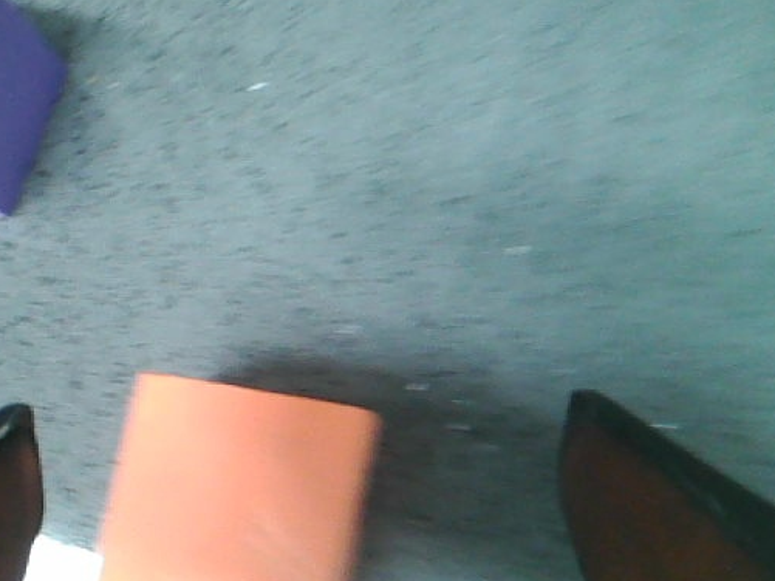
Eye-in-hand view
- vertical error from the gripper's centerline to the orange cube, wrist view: down by 5.2 centimeters
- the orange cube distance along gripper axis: 4.6 centimeters
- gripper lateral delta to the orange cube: left by 1.9 centimeters
